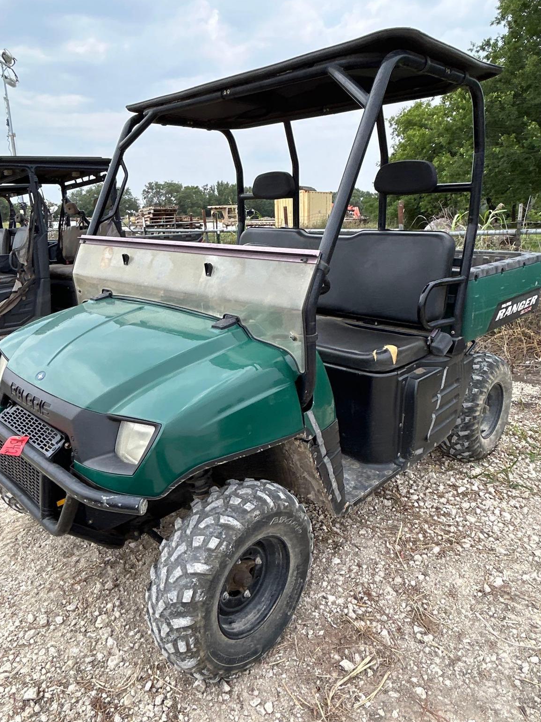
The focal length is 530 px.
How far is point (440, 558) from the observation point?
2527 millimetres

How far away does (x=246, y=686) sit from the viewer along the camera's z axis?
6.13 feet

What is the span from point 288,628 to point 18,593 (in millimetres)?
1184

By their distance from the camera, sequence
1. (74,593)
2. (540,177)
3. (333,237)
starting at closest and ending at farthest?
(333,237) → (74,593) → (540,177)

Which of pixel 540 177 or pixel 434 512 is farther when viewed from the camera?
pixel 540 177

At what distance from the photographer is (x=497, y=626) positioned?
6.96 feet

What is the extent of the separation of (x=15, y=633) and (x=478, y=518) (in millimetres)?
2259

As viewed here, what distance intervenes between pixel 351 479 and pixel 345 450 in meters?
0.20

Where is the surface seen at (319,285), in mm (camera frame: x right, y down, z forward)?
(163, -252, 1788)

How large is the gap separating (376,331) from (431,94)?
1.26 meters

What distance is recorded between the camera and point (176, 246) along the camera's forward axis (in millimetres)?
2282

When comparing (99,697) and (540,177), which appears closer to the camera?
(99,697)

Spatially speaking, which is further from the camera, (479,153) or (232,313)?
(479,153)

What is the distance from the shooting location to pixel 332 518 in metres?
2.77

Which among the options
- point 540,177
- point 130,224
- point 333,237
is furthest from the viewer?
point 540,177

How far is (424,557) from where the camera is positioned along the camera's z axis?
8.30 ft

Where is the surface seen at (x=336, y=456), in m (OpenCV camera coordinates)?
(0.26, 0.37, 2.07)

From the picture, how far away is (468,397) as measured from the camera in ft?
10.2

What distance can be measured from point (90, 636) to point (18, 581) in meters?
0.51

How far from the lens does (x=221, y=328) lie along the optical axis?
1939 millimetres

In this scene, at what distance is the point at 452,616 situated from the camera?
218 centimetres

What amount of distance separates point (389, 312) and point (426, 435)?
0.68 metres

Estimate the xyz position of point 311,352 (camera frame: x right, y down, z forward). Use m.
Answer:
(0.14, -0.03, 1.83)
